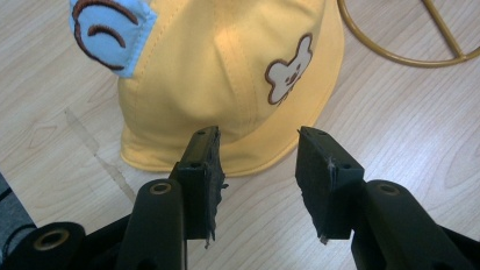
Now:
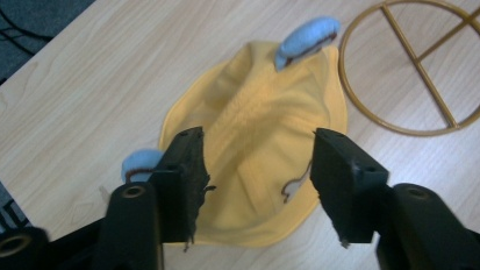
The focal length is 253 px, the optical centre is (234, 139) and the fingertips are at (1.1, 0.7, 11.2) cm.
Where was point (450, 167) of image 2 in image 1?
[455, 99]
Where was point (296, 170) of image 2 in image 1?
[284, 49]
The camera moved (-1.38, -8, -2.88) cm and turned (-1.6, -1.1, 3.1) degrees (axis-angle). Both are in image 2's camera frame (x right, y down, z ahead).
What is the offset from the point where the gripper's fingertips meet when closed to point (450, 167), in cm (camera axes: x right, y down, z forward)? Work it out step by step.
Match in image 1: (455, 99)
Lens distortion: small
With the camera's turn undone = (455, 99) rotated by (1.6, 1.1, -3.1) degrees = (462, 79)
Shift in y = 79 - 167 = -88 px
Pixels from centre = 79 - 139 = -60 px
Depth = (focal length × move down - pixels from centre × move ahead) / shift = (253 × (-8) - (-60) × (-2.88)) / (-88) = (-2024 - 172.8) / (-88) = -2196.8 / (-88) = 25.0 cm
Right of the camera ≈ 21.6 cm
Down from the camera ≈ 2.8 cm
Offset = (right, down, depth) - fingertips = (21.6, 2.8, 25.0) - (1.1, 0.7, 11.2) = (20.5, 2.1, 13.8) cm
If I closed now, would that point be between the fingertips? no
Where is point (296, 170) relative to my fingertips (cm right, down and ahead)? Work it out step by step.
Match in image 1: (284, 49)
Lens distortion: small
With the camera's turn undone = (284, 49) rotated by (1.6, 1.1, -3.1) degrees = (284, 38)
Shift in y = 38 - 170 = -132 px
Pixels from centre = 38 - 139 = -101 px
Depth = (focal length × move down - pixels from centre × move ahead) / shift = (253 × (-8) - (-101) × (-2.88)) / (-132) = (-2024 - 290.88) / (-132) = -2314.88 / (-132) = 17.5 cm
Right of the camera = (x - centre x) × depth / focal length = (296 - 234) × 17.5 / 253 = 4.3 cm
Down from the camera = (y - centre y) × depth / focal length = (170 - 139) × 17.5 / 253 = 2.1 cm
Offset = (right, down, depth) - fingertips = (4.3, 2.1, 17.5) - (1.1, 0.7, 11.2) = (3.2, 1.4, 6.3) cm
If I closed now, would that point be between the fingertips? no
